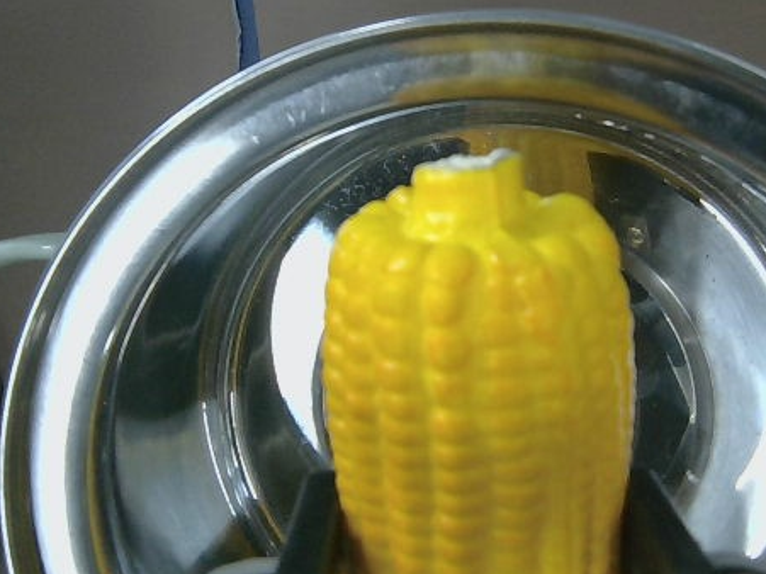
Operator: Relative to my fingertips, how far to the side is the corn?
Robot: Best guess: 0.1 inches to the left.
Operator: Report the depth value at the corn.
Robot: Its depth is about 4.9 inches.
Operator: Homework: given the wrist camera view, must the robot's hand move up or down to point directly at the corn?
Robot: Needs to go up.
